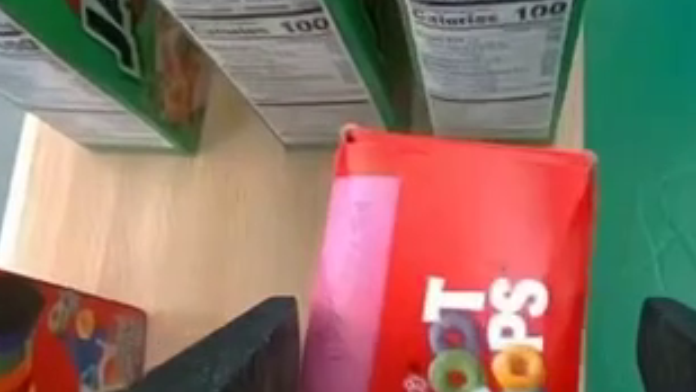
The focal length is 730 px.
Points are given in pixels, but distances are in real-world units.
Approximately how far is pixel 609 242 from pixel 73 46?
188mm

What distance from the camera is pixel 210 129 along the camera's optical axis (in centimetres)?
25.9

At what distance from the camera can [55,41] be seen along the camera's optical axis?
0.602 ft

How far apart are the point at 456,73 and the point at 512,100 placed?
0.91 inches

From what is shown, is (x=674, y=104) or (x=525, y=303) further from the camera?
(x=674, y=104)

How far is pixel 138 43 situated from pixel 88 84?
0.021m

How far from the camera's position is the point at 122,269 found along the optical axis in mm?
251

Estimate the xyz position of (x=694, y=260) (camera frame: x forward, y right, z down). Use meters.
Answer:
(0.253, 0.125, 0.023)

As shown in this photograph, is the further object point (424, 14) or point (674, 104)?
point (674, 104)

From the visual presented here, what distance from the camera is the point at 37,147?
0.897 ft

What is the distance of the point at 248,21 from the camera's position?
16.4 cm

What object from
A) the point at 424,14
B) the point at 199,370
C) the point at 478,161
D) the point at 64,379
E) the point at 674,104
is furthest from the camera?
the point at 674,104

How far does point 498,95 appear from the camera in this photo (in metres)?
0.195

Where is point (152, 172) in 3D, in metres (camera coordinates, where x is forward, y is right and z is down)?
(0.259, -0.067, -0.008)

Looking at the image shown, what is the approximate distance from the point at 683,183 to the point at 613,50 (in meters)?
0.060

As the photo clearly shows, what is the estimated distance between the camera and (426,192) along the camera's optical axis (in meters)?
0.107

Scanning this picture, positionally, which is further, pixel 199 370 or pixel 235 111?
pixel 235 111

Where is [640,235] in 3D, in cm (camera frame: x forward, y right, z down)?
(26.0, 10.8, 1.4)

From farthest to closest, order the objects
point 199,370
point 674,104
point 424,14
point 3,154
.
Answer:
1. point 3,154
2. point 674,104
3. point 424,14
4. point 199,370

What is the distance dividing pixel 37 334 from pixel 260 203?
82 millimetres

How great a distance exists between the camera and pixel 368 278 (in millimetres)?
105

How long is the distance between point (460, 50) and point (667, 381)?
0.324ft

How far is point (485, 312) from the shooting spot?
10.1 cm
